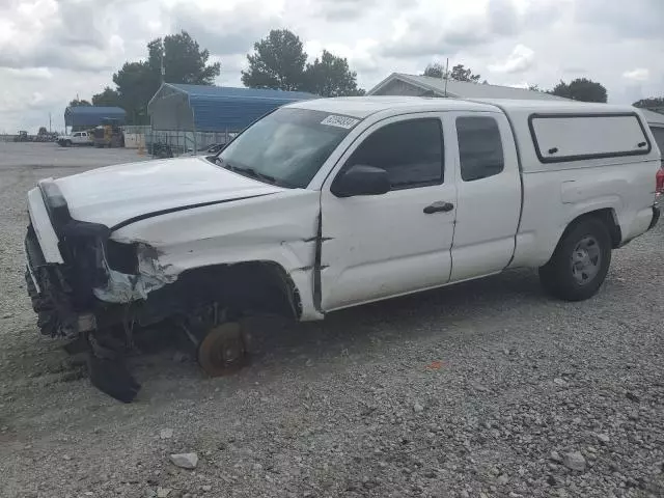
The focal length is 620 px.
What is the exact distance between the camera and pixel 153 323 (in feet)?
13.2

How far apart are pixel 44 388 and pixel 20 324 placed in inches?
52.2

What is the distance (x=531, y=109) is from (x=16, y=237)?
700 cm

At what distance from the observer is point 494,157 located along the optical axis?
5.08 meters

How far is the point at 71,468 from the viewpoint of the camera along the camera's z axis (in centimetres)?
317

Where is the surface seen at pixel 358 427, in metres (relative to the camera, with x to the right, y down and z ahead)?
(0.15, 1.04, 3.62)

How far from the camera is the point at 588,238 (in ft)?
19.3

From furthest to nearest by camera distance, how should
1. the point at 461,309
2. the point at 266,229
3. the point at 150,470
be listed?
the point at 461,309 > the point at 266,229 > the point at 150,470

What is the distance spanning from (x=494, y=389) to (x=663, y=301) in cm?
297

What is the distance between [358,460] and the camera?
10.9 ft

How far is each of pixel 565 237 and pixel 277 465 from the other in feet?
12.1

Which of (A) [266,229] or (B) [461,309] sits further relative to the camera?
(B) [461,309]

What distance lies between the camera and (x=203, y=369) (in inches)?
164

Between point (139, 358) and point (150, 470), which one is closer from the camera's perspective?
point (150, 470)

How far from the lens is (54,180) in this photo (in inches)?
187

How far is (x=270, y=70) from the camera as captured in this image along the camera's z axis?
73188 mm

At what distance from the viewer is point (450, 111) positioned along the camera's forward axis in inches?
195

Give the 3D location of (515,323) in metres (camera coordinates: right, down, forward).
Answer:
(1.59, 0.65, 5.39)

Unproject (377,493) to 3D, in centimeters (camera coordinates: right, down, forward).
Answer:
(22, 120, 305)

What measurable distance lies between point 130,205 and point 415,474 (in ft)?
7.36

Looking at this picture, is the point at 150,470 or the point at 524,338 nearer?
the point at 150,470

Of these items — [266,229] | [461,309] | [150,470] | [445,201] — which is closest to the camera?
[150,470]

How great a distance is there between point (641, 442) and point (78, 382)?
3495 mm
